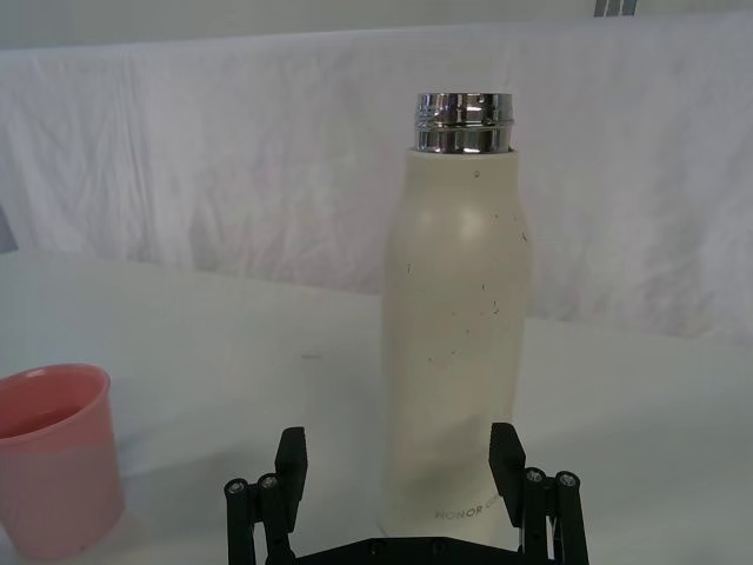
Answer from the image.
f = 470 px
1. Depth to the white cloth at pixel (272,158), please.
approximately 62.9 cm
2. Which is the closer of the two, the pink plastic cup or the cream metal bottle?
the cream metal bottle
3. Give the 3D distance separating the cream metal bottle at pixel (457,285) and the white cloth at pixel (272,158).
approximately 50.3 cm
